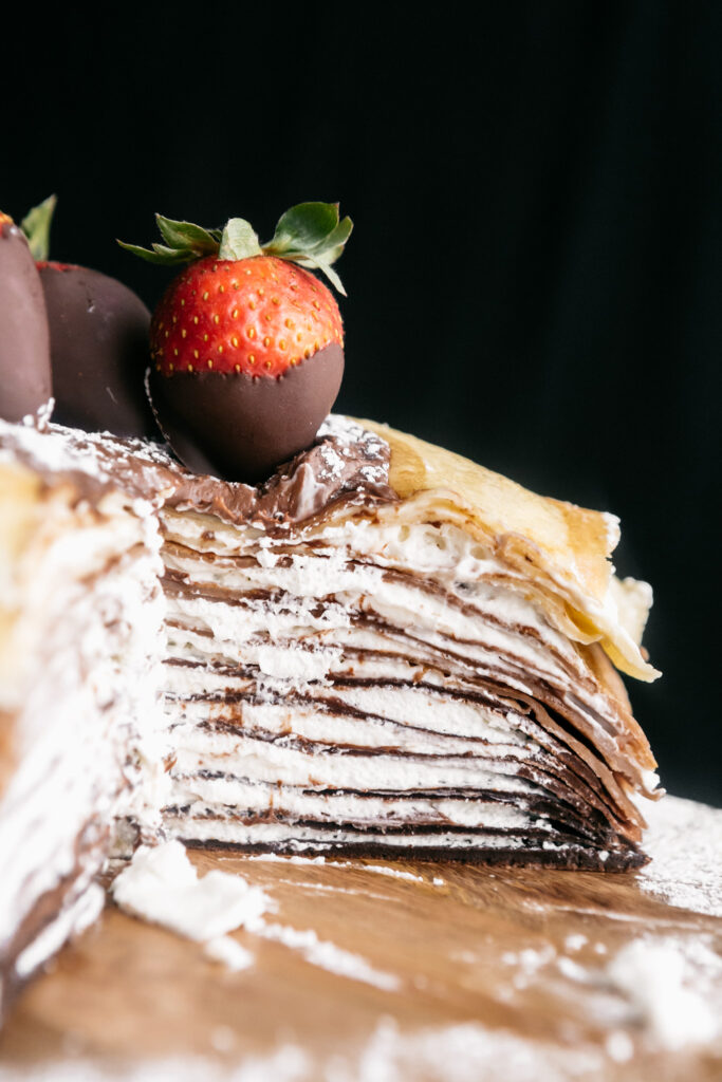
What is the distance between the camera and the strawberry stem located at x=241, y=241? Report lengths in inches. about 9.5 in
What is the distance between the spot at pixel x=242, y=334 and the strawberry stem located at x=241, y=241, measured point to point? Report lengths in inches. about 0.7 in
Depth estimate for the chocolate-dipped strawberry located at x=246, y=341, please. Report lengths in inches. about 9.2 in
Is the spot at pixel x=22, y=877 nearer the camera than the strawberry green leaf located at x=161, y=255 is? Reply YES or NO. YES
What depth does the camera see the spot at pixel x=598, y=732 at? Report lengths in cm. about 26.0 cm
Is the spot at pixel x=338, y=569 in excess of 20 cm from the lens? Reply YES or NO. YES
